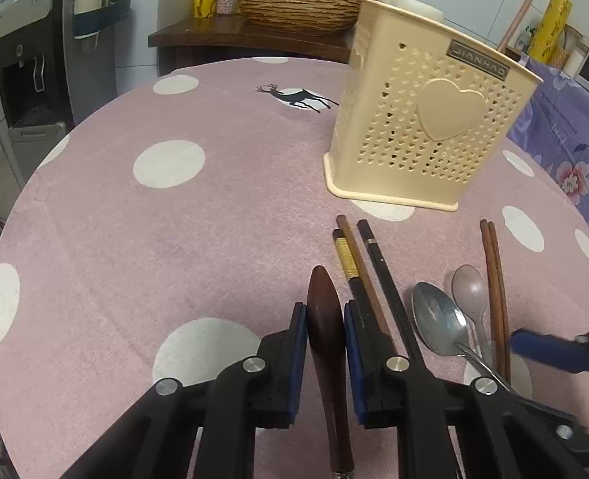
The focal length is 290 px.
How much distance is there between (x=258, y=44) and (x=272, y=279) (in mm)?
678

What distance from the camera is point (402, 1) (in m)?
0.481

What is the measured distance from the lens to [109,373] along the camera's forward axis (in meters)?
0.124

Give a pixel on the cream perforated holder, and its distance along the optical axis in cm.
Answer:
(429,109), 16.7 cm

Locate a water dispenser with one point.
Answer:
[29, 76]

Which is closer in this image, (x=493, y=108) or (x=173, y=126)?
(x=493, y=108)

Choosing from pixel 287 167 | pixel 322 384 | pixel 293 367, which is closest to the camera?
pixel 293 367

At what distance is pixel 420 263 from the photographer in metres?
0.202

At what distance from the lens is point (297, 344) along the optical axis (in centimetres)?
9.2

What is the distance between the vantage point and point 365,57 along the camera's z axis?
15.1 centimetres

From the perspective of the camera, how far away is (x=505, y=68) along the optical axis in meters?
0.131

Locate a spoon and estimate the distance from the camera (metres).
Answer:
(328,344), 0.110 metres

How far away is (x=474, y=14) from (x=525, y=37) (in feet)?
0.859

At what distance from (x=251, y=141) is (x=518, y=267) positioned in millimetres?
290

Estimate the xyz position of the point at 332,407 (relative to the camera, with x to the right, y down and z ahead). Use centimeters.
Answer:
(1.4, 7.1, 10.6)

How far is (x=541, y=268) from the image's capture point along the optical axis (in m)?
0.218

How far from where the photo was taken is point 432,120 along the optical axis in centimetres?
17.4

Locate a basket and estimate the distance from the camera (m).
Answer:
[298, 8], 0.556 m

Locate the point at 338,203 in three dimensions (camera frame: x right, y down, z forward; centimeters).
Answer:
(3.6, -3.0, 23.2)

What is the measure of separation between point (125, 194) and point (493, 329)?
307 mm

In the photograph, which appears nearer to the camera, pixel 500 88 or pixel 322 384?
pixel 322 384
